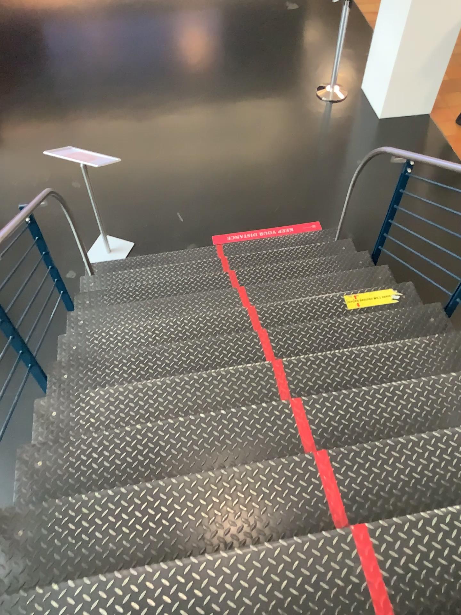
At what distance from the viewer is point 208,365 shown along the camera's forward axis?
255 cm

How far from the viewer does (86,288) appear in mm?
3721

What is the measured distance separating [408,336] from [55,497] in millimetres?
1830

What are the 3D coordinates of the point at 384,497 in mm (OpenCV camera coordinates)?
(524, 664, 1724)

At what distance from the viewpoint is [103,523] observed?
1.69 m

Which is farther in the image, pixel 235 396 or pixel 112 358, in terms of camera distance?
pixel 112 358

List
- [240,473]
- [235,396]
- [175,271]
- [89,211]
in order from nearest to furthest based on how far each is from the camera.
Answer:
[240,473] → [235,396] → [175,271] → [89,211]

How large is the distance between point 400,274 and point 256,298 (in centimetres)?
106

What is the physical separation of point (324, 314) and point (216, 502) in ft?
4.88

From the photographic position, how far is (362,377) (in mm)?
2314

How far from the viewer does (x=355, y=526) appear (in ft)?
4.91

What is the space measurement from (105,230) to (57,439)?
2.84 m

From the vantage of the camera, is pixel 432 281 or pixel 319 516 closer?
pixel 319 516

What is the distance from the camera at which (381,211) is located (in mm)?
4605

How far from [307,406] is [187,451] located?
552 mm

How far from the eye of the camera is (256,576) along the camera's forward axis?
4.71 ft

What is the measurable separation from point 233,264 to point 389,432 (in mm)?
2155

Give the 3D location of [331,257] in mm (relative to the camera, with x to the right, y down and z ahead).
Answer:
(768, -332, 3838)

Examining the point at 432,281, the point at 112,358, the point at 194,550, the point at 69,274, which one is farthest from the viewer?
the point at 69,274

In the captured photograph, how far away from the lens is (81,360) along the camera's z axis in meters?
2.69

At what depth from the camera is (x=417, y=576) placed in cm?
143

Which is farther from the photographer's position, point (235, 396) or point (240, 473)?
point (235, 396)

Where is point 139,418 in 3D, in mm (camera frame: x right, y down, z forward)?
(-387, 501, 2184)
